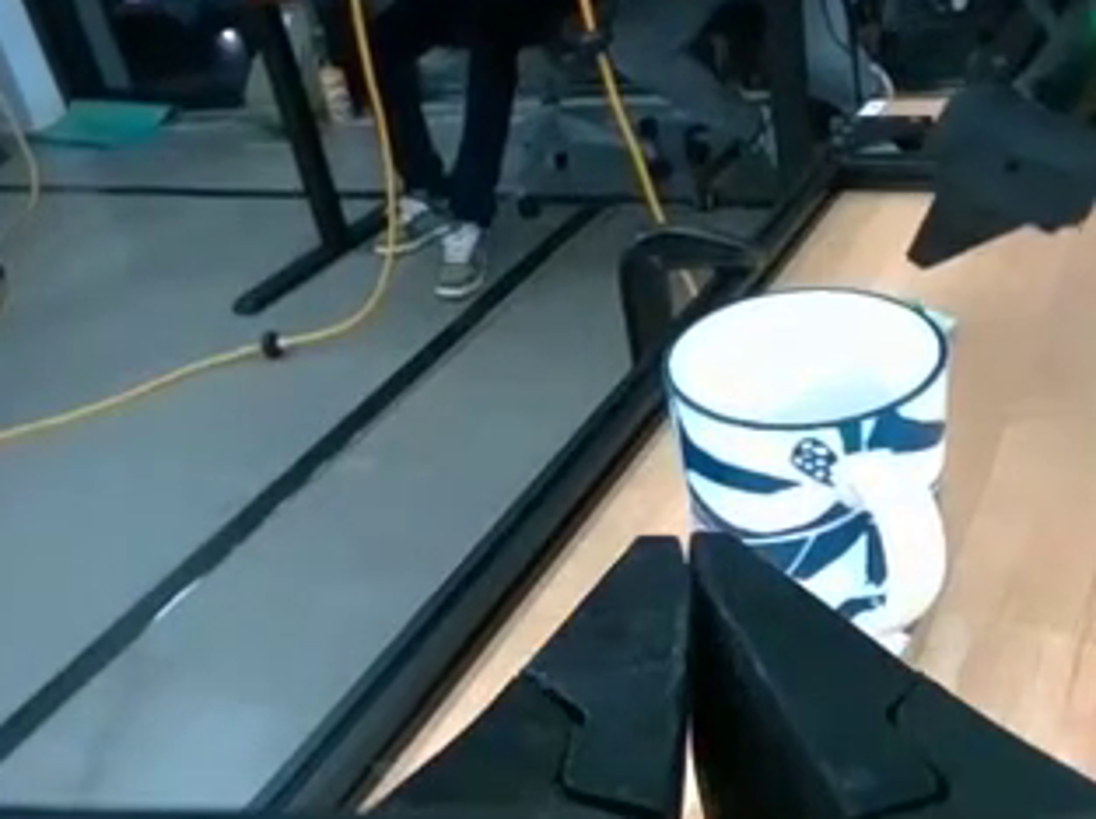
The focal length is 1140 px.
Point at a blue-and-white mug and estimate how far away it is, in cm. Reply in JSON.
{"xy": [810, 365], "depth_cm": 35.7}
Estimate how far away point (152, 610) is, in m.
1.93
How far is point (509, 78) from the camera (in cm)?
280.8
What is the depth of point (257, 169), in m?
4.11
